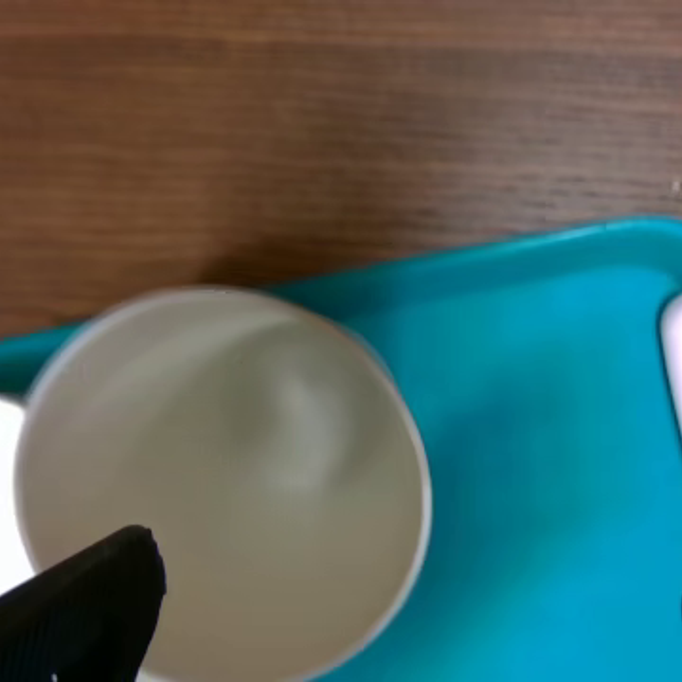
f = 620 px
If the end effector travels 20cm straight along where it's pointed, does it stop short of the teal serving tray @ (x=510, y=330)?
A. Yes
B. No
B
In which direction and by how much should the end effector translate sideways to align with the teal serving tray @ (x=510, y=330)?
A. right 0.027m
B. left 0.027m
A
